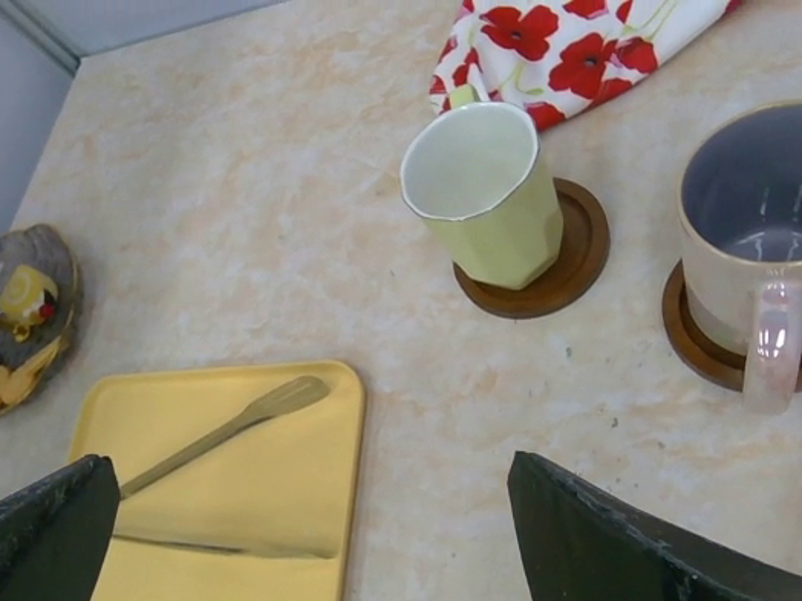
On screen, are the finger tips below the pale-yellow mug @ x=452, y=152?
Yes
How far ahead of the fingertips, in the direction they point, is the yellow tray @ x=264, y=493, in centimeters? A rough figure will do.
~18 cm
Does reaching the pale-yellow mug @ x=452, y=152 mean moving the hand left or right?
Right
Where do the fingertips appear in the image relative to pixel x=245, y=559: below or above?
Above
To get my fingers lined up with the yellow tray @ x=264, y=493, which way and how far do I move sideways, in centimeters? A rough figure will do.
5 cm to the left
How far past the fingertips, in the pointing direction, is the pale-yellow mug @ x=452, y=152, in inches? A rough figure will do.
~12 in
